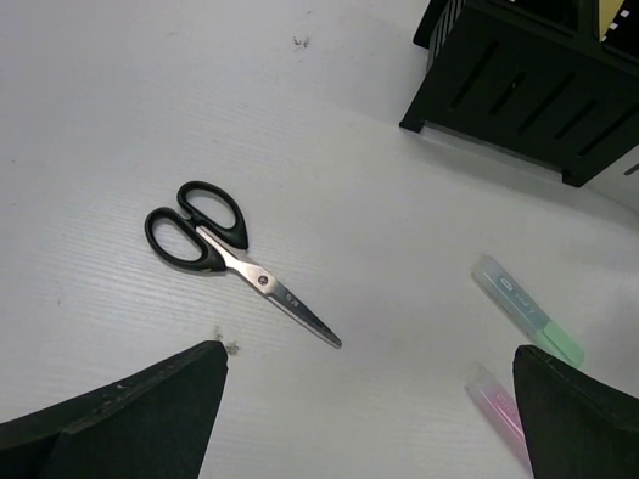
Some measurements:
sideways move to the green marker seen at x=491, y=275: Right 9.1 cm.
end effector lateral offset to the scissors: Left 10.8 cm.
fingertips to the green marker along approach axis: 17.8 cm.
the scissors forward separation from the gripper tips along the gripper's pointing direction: 15.7 cm.
